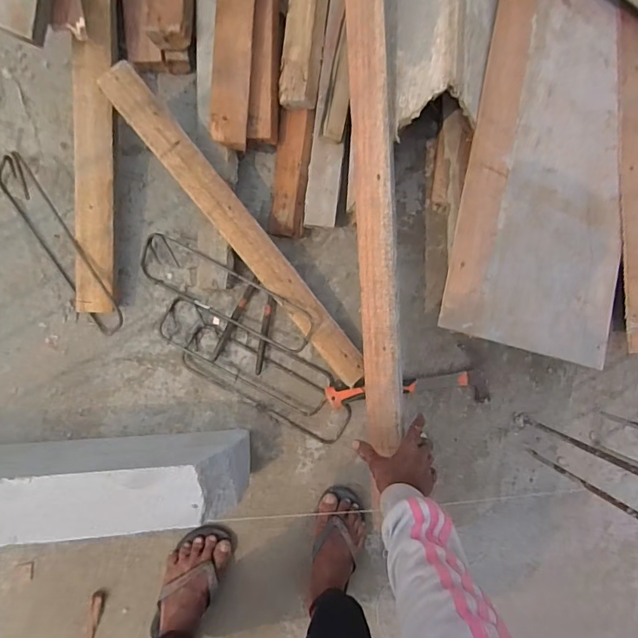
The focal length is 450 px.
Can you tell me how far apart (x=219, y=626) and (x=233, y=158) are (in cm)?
90.4

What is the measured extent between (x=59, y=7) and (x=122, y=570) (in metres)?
0.98

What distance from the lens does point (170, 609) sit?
834 mm

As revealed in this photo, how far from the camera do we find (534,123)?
72.9cm

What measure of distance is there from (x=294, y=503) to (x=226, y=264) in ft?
1.61

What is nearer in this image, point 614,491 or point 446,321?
point 446,321

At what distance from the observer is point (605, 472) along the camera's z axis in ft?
3.04

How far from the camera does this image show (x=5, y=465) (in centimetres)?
76.3

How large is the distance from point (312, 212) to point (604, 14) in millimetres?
641

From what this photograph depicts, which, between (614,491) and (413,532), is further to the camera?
(614,491)

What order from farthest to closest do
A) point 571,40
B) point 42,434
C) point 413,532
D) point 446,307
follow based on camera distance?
point 42,434 > point 571,40 > point 446,307 > point 413,532

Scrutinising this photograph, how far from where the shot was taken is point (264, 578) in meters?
0.90

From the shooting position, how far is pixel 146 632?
2.846 ft

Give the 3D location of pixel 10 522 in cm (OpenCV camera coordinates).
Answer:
(-43.7, 29.2, 67.1)

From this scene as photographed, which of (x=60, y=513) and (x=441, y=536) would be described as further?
(x=60, y=513)

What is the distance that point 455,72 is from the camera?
2.093 feet

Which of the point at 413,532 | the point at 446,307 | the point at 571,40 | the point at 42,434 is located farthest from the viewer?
the point at 42,434

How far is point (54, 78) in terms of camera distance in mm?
878

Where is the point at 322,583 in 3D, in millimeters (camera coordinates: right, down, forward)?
(10, 509, 852)

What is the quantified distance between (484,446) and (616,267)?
17.26 inches

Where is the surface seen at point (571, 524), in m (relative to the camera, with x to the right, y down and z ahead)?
(0.552, 0.449, 0.924)

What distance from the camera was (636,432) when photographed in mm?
921

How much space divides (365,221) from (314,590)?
0.70 meters
